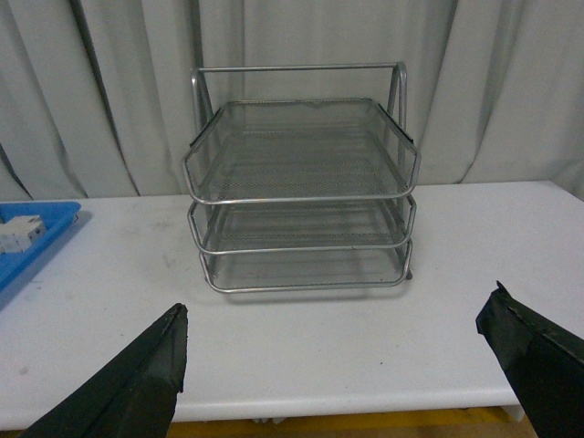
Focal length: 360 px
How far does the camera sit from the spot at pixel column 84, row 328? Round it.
46 centimetres.
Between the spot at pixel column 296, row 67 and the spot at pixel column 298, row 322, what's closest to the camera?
The spot at pixel column 298, row 322.
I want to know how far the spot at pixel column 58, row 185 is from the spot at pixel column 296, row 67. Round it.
53 centimetres.
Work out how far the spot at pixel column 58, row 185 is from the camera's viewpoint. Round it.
73 centimetres.
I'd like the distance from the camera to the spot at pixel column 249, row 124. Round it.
68 centimetres.
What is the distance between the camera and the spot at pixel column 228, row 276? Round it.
53 centimetres.
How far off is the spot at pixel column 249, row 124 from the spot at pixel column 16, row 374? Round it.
51 centimetres.
